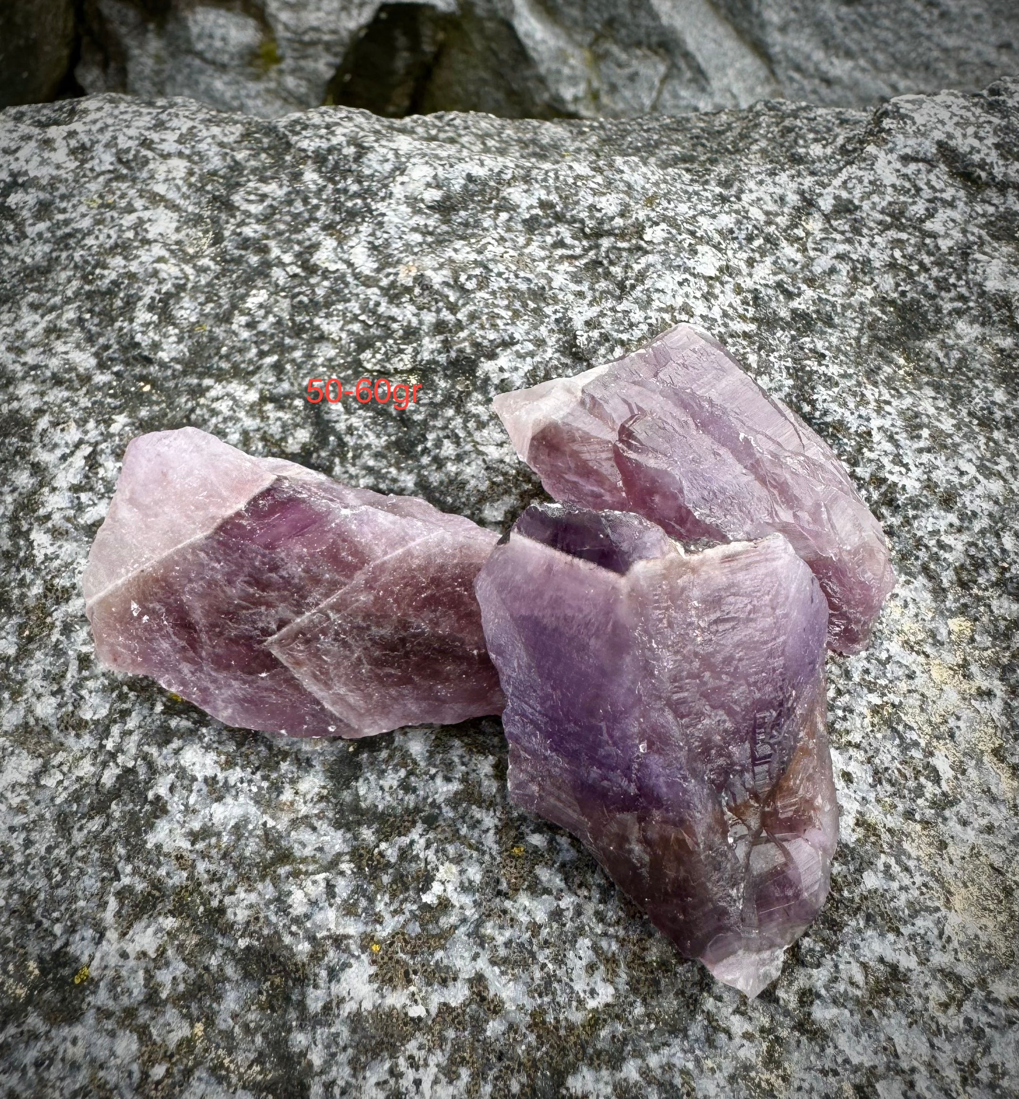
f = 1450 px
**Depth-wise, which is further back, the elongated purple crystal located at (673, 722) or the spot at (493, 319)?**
The spot at (493, 319)

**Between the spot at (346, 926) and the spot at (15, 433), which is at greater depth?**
The spot at (15, 433)

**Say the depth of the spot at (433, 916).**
6.5 inches

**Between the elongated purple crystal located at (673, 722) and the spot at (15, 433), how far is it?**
4.1 inches

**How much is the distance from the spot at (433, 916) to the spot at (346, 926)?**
0.4 inches

